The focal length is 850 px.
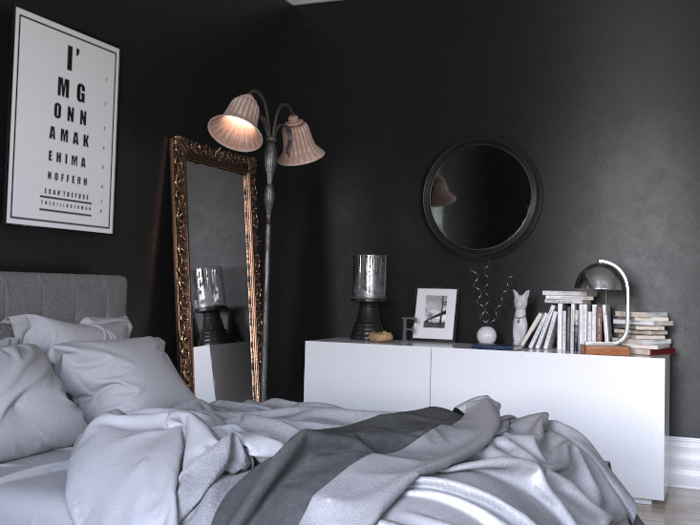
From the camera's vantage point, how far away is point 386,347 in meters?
5.69

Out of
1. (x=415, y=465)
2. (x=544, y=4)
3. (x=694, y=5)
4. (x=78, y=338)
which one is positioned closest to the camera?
(x=415, y=465)

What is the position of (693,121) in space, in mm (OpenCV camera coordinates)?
(2308, -946, 5551)

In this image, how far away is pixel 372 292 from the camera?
616 centimetres

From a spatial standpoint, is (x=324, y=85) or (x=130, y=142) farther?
(x=324, y=85)

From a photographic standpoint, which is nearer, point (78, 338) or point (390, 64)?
point (78, 338)

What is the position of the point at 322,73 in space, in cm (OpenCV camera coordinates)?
(-22, -149, 670)

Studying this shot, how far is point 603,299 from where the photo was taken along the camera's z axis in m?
5.75

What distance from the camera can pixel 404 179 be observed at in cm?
639

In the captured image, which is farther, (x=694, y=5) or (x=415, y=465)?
(x=694, y=5)

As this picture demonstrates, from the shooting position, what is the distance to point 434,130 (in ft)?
20.7

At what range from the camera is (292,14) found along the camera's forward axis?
6832 mm

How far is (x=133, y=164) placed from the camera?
5060mm

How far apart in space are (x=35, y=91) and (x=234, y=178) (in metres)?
1.88

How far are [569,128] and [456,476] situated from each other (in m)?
3.76

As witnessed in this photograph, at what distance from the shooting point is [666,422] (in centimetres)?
510

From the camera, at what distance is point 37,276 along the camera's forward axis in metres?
4.20

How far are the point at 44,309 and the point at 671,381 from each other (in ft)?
12.8

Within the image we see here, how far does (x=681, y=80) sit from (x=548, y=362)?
2.13 meters

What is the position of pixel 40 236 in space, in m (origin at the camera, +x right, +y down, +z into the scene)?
(-1.57, -0.13, 4.41)

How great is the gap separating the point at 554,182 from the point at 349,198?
159cm

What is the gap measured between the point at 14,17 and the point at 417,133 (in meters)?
3.06

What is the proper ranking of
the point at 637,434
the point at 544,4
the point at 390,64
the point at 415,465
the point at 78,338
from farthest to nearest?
the point at 390,64, the point at 544,4, the point at 637,434, the point at 78,338, the point at 415,465
